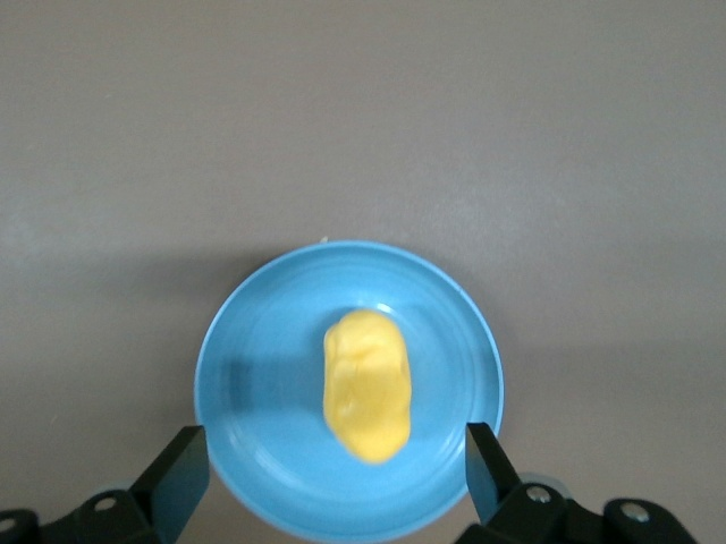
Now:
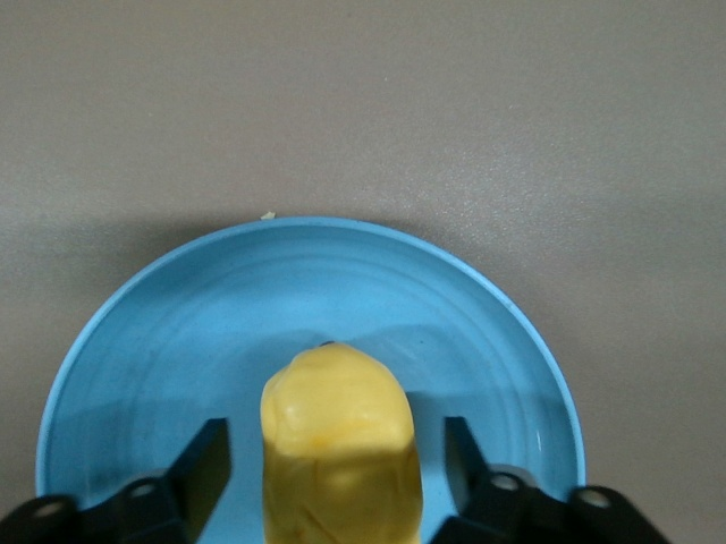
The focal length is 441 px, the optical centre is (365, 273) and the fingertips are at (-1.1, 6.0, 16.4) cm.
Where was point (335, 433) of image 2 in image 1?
[366, 350]
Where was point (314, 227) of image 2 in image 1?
[351, 247]
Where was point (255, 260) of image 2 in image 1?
[317, 266]
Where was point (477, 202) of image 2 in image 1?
[445, 232]
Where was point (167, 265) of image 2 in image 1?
[268, 269]
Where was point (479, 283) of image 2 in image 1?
[444, 279]
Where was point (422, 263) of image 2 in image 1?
[413, 268]
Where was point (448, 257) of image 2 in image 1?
[427, 264]
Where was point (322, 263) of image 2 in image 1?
[356, 268]
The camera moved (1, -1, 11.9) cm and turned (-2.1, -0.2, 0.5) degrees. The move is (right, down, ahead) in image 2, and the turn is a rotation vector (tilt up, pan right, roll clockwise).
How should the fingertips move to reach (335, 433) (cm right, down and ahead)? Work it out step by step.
In image 1: (366, 350)
Lens distortion: small
Without the rotation = (366, 350) rotated by (2.1, 0.2, -0.5) degrees = (368, 333)
Parallax in y = 333 - 433 = -100 px
Pixels from centre = 333 - 273 = 60 px
Depth = (focal length * move down - pixels from centre * move ahead) / parallax = (441 * (-1) - 60 * 11.9) / (-100) = (-441 - 714) / (-100) = -1155 / (-100) = 11.6 cm
Right of the camera = (x - centre x) * depth / focal length = (335 - 365) * 11.6 / 441 = -0.8 cm
Down from the camera = (y - centre y) * depth / focal length = (433 - 273) * 11.6 / 441 = 4.2 cm
From the fingertips = (right, down, depth) - fingertips = (-0.8, 4.2, 11.6) - (-1.1, 6.0, 16.4) = (0.3, -1.8, -4.8) cm
Between the fingers? no
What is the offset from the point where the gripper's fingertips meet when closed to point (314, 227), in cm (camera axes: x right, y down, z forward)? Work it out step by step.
In image 1: (351, 247)
Lens distortion: small
Without the rotation = (351, 247) rotated by (2.1, 0.2, -0.5) degrees = (352, 231)
Parallax in x = 352 - 314 = 38 px
Pixels from centre = 352 - 365 = -13 px
Depth = (focal length * move right - pixels from centre * move ahead) / parallax = (441 * 1 - (-13) * 11.9) / 38 = (441 - (-154.7)) / 38 = 595.7 / 38 = 15.7 cm
Right of the camera = (x - centre x) * depth / focal length = (314 - 365) * 15.7 / 441 = -1.8 cm
Down from the camera = (y - centre y) * depth / focal length = (227 - 273) * 15.7 / 441 = -1.6 cm
From the fingertips = (right, down, depth) - fingertips = (-1.8, -1.6, 15.7) - (-1.1, 6.0, 16.4) = (-0.7, -7.6, -0.7) cm
Between the fingers? no
